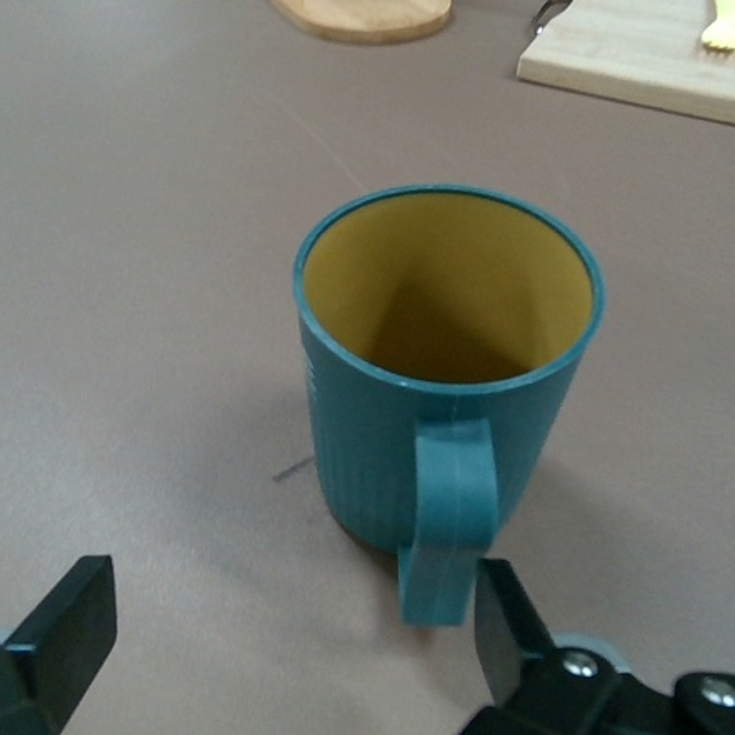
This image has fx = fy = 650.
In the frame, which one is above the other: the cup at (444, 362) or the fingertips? The cup at (444, 362).
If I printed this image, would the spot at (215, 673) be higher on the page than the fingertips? No.
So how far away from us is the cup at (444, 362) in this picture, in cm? ~24.8 centimeters.
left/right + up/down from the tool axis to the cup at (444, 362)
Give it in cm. Right: 5.2 centimeters; up: 5.1 centimeters.
